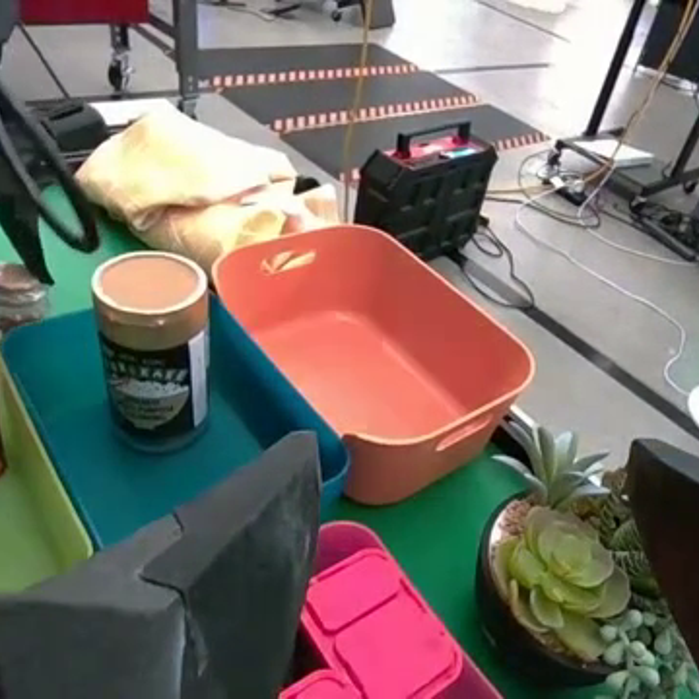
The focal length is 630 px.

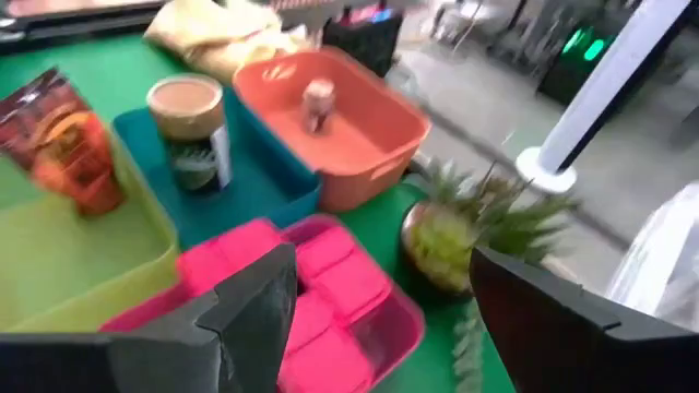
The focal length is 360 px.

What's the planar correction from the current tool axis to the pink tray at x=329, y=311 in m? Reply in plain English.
That's 0.027 m to the left and 0.088 m down.

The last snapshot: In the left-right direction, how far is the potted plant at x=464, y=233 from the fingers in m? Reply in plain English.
0.080 m to the right, roughly.

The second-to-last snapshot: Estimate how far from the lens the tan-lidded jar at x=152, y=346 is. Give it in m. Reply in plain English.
0.329 m.

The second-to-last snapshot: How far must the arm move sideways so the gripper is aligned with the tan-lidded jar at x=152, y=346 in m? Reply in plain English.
0.152 m to the left, approximately.

